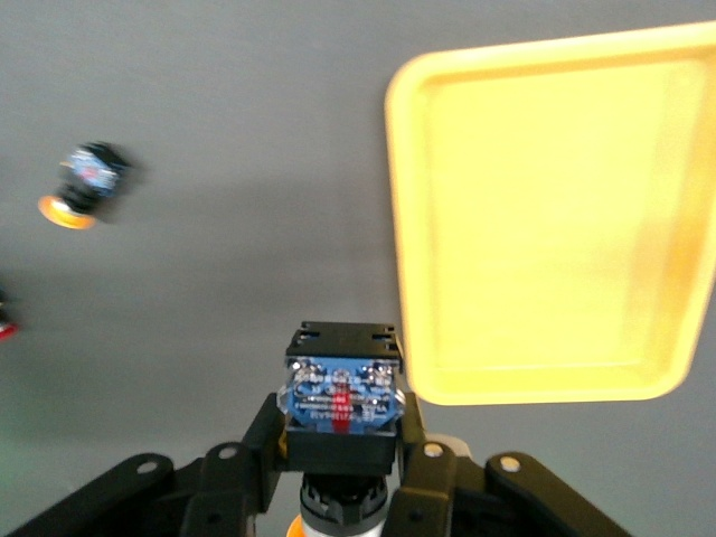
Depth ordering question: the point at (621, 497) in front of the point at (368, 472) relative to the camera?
Nope
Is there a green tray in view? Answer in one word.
No
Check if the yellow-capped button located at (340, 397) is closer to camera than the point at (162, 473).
Nope
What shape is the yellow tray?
It is a rectangle with rounded corners.
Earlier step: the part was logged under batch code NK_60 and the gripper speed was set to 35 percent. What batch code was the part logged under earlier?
NK_60
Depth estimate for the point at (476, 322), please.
43.8 cm
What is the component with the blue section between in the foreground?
Your black gripper fingers
